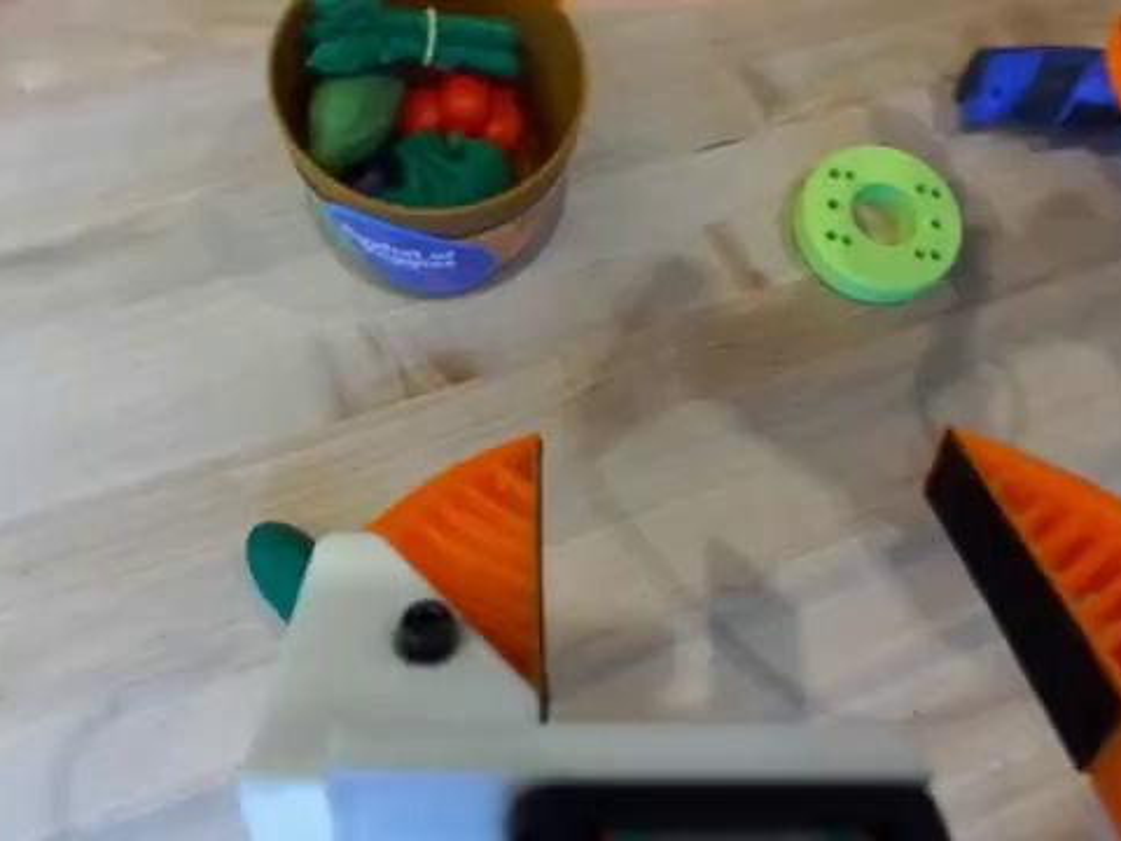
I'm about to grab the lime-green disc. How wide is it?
about 8.8 cm
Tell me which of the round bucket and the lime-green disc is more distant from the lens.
the lime-green disc
